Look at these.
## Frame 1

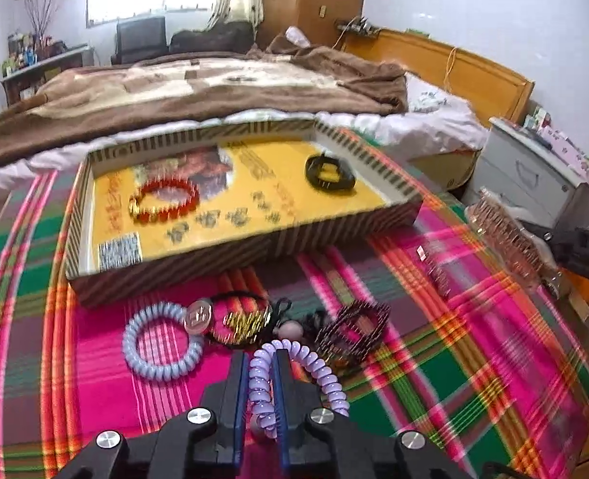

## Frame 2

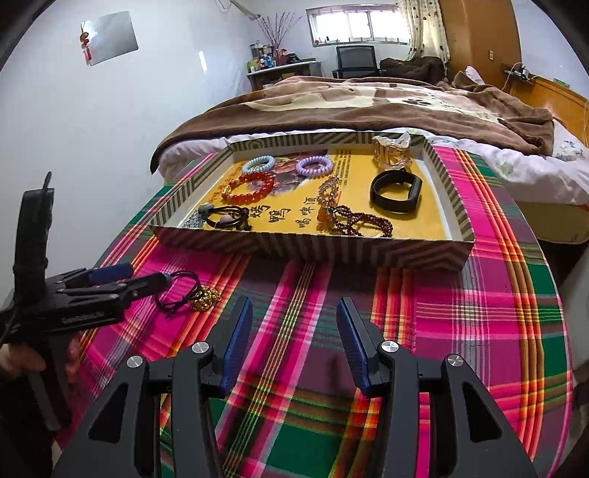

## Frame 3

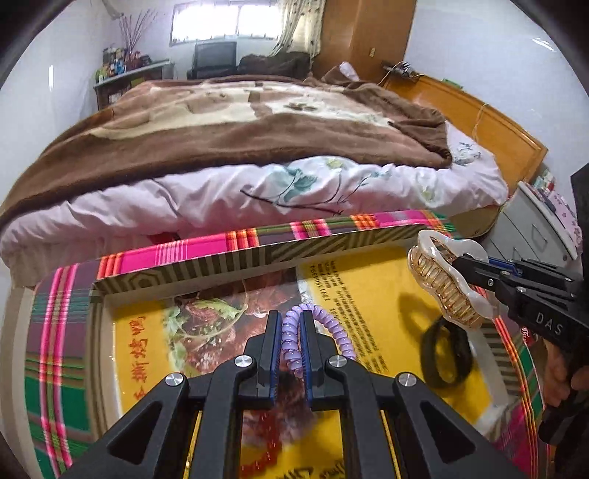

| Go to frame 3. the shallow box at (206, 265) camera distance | 16.2 centimeters |
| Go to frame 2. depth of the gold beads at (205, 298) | 17.6 centimeters |
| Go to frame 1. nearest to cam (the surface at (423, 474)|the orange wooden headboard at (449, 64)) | The surface at (423, 474) |
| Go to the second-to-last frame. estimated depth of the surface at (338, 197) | 24.7 centimeters |
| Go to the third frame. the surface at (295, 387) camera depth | 13.5 centimeters |
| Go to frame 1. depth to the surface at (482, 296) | 24.3 centimeters |
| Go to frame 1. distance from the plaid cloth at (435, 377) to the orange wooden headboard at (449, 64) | 171.6 centimeters |
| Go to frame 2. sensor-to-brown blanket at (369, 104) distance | 74.6 centimeters |
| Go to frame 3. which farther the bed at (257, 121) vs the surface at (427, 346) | The bed at (257, 121) |
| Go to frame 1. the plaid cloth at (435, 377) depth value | 17.4 centimeters |
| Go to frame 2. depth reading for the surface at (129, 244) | 27.7 centimeters |
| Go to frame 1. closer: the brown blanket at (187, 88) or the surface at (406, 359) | The surface at (406, 359) |
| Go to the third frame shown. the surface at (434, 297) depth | 14.5 centimeters |
